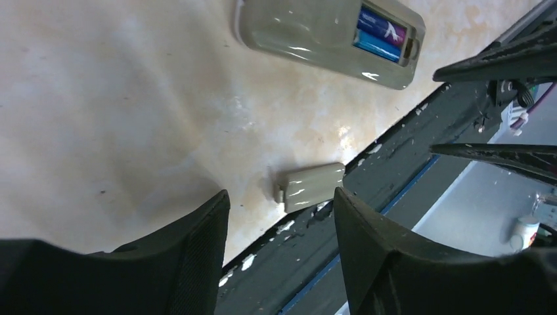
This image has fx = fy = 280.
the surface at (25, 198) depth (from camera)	4.0 inches
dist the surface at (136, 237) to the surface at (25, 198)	1.8 inches
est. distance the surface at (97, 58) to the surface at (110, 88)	0.4 inches
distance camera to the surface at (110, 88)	4.2 inches
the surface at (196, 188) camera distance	5.6 inches
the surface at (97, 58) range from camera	4.1 inches
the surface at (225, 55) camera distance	5.1 inches
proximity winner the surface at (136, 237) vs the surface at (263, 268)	The surface at (136, 237)
